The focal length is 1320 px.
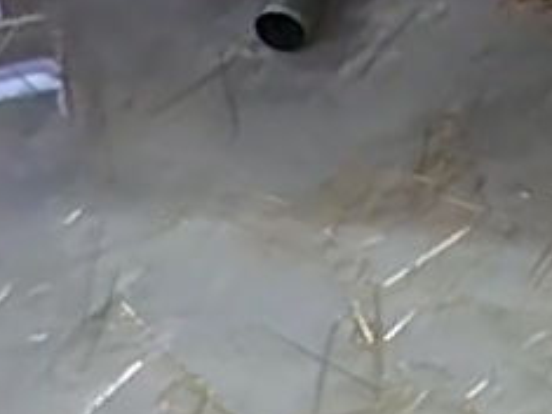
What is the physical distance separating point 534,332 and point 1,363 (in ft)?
0.598

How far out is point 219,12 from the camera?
1.953 feet

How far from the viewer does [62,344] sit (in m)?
0.456

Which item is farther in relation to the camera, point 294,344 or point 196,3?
point 196,3

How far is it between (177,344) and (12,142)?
127mm

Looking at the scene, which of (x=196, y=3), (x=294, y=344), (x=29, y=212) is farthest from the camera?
(x=196, y=3)

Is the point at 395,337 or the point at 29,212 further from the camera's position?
the point at 29,212

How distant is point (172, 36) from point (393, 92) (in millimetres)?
104

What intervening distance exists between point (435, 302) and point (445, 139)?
0.091m

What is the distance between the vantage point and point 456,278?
47.5 cm

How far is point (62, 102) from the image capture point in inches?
21.58

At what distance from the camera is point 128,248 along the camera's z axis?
19.33 inches

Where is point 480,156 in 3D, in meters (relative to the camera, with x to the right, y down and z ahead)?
(0.081, -0.020, 0.524)

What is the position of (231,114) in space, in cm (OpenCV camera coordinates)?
(-1.8, -3.8, 54.7)

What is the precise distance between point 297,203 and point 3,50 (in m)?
0.150

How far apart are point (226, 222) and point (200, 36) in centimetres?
12.0

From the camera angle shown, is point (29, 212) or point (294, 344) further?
point (29, 212)

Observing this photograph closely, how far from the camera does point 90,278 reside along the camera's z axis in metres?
0.479

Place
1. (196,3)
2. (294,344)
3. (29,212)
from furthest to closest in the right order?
(196,3), (29,212), (294,344)

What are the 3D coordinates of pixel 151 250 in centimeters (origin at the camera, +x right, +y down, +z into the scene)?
(-4.6, 1.6, 49.0)

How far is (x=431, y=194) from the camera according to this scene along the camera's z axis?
1.667ft

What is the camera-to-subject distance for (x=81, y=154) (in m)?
0.527

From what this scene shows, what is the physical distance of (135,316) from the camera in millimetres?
466
